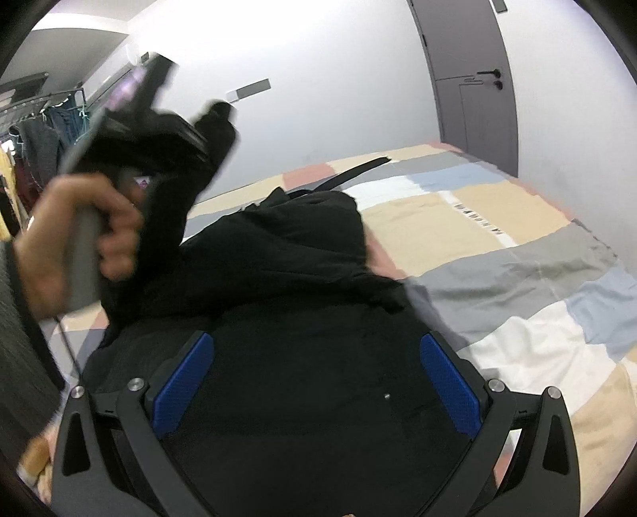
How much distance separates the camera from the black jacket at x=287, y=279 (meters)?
0.297 meters from the camera.
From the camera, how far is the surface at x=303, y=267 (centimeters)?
Close to 30.2 centimeters.
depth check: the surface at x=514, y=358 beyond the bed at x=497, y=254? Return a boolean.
false
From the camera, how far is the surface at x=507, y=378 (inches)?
It's 6.7 inches away.
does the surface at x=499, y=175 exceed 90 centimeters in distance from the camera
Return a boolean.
false
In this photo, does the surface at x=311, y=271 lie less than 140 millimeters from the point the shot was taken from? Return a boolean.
false
